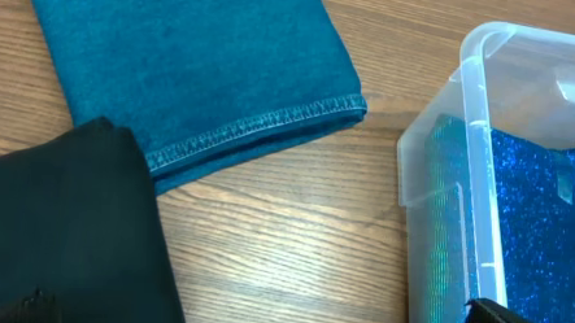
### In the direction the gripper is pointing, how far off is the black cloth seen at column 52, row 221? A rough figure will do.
Roughly 15cm ahead of the tips.

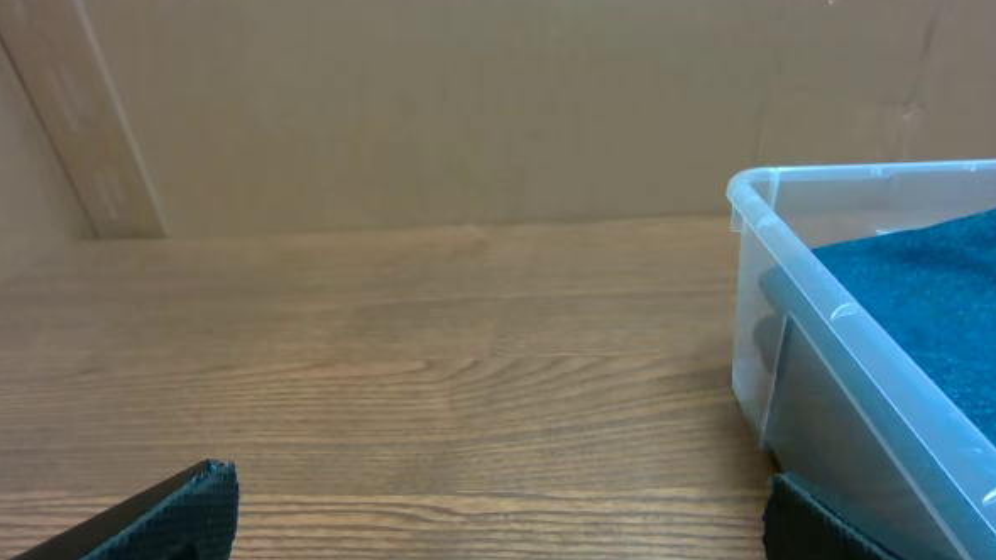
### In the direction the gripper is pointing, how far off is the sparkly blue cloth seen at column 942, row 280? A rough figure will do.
Roughly 16cm ahead of the tips.

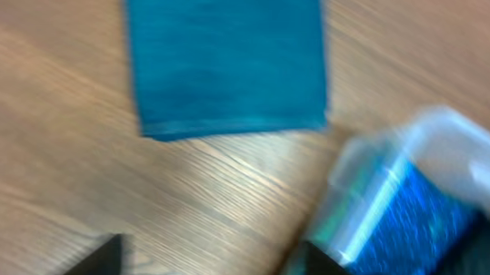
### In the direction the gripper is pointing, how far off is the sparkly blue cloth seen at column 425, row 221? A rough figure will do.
Roughly 19cm ahead of the tips.

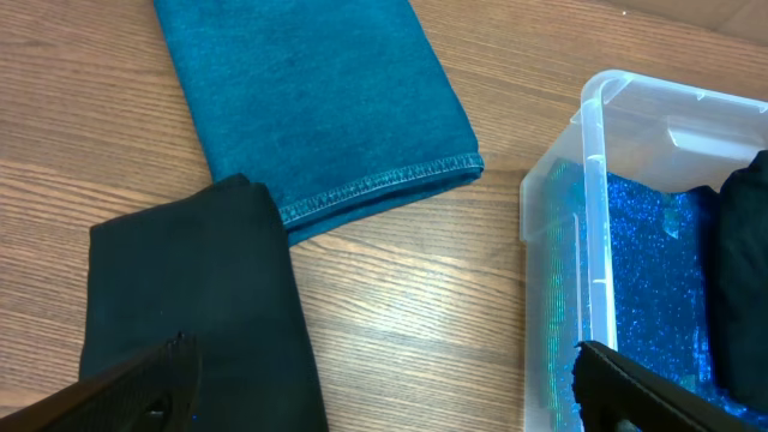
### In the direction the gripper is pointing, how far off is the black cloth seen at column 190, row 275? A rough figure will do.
Roughly 15cm ahead of the tips.

